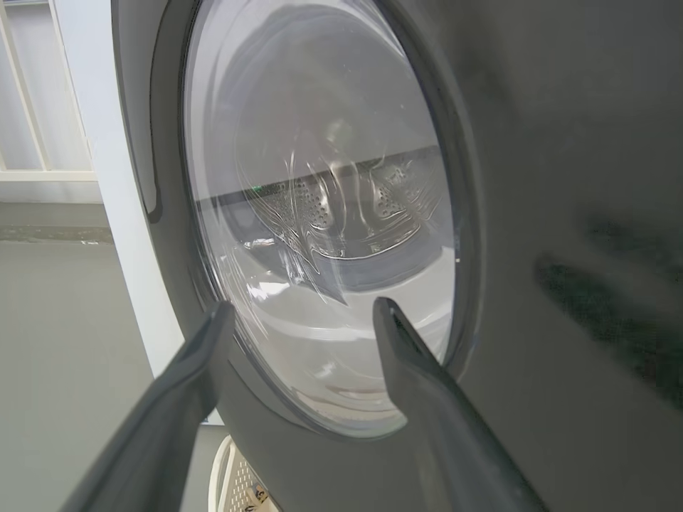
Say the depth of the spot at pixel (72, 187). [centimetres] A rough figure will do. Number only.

114

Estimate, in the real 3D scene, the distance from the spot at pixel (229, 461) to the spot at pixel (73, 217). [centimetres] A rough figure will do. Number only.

114

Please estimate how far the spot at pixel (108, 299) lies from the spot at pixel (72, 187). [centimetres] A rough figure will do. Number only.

55

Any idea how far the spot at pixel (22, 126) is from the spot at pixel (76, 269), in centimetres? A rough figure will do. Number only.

48

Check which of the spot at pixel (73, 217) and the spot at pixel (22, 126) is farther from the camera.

spot at pixel (73, 217)

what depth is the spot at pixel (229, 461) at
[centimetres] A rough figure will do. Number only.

42

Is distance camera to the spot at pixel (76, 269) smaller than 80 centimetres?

No.

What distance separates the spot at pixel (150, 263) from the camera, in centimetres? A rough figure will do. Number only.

42

